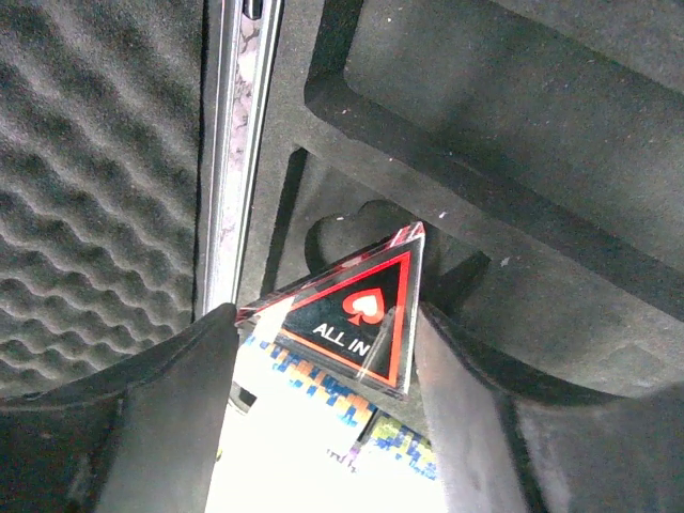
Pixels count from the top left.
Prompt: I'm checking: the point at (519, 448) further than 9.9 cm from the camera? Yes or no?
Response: No.

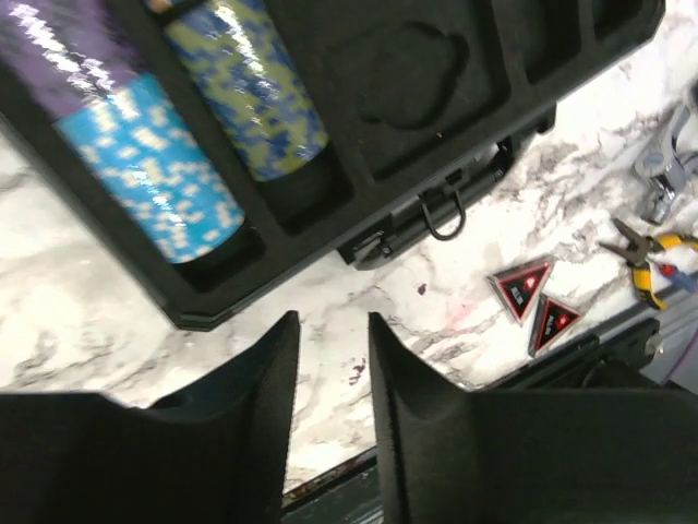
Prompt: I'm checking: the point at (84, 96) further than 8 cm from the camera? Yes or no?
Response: Yes.

